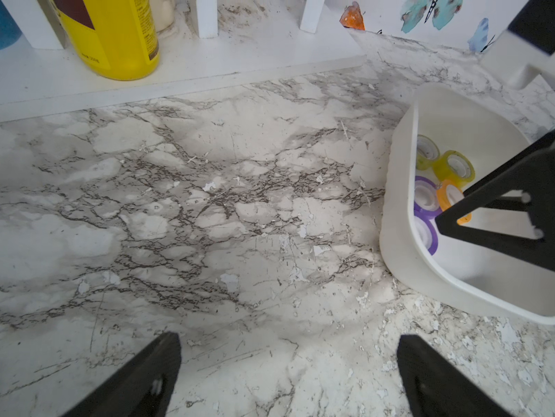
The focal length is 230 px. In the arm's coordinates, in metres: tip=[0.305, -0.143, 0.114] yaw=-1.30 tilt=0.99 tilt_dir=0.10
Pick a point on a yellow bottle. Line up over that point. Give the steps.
Yellow bottle: at (110, 29)
Spot straight below the gripper: (256, 347)
Gap right in the image ≈ -0.142 m
Gap up in the image ≈ 0.214 m
Image right, in the arm's axes = (cos(yaw), sin(yaw)) = (cos(-1.30), sin(-1.30)) = (0.267, -0.964)
Image up, in the arm's axes = (-sin(yaw), cos(yaw)) = (0.964, 0.267)
Move = gap right × image right + gap up × image up = -0.142 × (0.267, -0.964) + 0.214 × (0.964, 0.267) = (0.168, 0.194) m
Target = tip + move = (0.305, -0.143) + (0.168, 0.194) = (0.473, 0.051) m
Length of the move = √(0.168² + 0.194²) = 0.257 m
Lined up before the move (within 0.02 m)? 0.257 ≥ 0.02, so no
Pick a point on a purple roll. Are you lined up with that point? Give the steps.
Purple roll: at (427, 206)
Spot straight below the gripper: (256, 347)
Gap right in the image ≈ 0.187 m
Gap up in the image ≈ 0.134 m
Image right, in the arm's axes = (cos(yaw), sin(yaw)) = (cos(-1.30), sin(-1.30)) = (0.267, -0.964)
Image up, in the arm's axes = (-sin(yaw), cos(yaw)) = (0.964, 0.267)
Move = gap right × image right + gap up × image up = 0.187 × (0.267, -0.964) + 0.134 × (0.964, 0.267) = (0.179, -0.144) m
Target = tip + move = (0.305, -0.143) + (0.179, -0.144) = (0.484, -0.287) m
Length of the move = √(0.179² + (-0.144)²) = 0.230 m
Lined up (within 0.02 m)? 0.230 ≥ 0.02, so no
